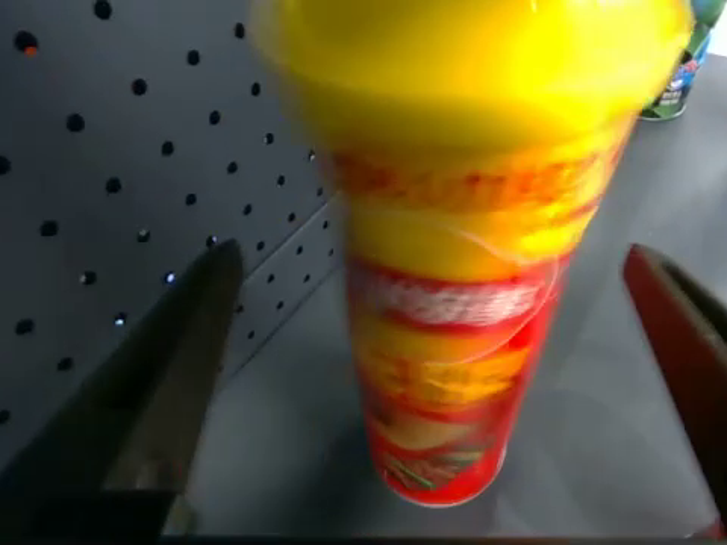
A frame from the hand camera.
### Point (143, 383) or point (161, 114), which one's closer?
point (143, 383)

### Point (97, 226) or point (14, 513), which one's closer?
point (14, 513)

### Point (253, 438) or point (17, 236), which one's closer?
point (17, 236)

